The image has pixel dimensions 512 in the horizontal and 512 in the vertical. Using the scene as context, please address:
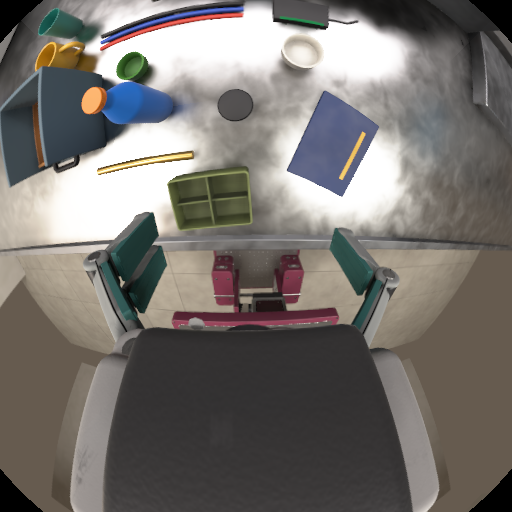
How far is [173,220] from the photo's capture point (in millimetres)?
363

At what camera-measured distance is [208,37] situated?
0.172 metres

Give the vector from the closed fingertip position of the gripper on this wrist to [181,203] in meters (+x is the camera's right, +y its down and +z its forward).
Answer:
(-0.117, -0.076, 0.178)

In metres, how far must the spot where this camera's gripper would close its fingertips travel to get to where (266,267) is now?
1.163

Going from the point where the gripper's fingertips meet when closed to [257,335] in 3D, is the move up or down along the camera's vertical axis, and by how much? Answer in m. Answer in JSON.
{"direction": "down", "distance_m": 0.021}

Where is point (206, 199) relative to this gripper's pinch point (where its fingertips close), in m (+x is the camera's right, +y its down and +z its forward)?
(-0.074, -0.080, 0.179)

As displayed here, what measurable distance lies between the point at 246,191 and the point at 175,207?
12.3 cm

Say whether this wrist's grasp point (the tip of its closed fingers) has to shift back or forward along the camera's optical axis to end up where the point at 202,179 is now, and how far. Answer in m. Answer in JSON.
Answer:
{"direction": "forward", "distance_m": 0.187}

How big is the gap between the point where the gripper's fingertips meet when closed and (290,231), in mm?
271

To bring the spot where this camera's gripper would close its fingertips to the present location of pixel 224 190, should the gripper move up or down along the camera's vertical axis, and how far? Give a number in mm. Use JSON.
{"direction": "up", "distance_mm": 102}

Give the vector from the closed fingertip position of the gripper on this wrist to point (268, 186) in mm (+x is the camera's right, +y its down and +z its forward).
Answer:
(28, -110, 204)

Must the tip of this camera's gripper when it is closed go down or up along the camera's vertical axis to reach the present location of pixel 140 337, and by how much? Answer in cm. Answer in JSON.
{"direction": "down", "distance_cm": 2.2}

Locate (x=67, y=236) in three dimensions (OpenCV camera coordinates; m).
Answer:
(-0.493, -0.051, 0.358)

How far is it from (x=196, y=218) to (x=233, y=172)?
0.125 m

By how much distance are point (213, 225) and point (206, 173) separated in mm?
88

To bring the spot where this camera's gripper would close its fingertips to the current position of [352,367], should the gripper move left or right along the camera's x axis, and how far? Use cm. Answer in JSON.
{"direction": "right", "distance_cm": 1.7}

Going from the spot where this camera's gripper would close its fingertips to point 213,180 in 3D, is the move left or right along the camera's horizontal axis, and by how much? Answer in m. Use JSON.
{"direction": "left", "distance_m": 0.066}

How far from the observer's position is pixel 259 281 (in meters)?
1.358

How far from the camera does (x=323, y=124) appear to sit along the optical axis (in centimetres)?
26.5

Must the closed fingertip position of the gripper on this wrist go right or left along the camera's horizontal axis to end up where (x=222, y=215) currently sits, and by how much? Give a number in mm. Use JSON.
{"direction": "left", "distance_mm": 55}
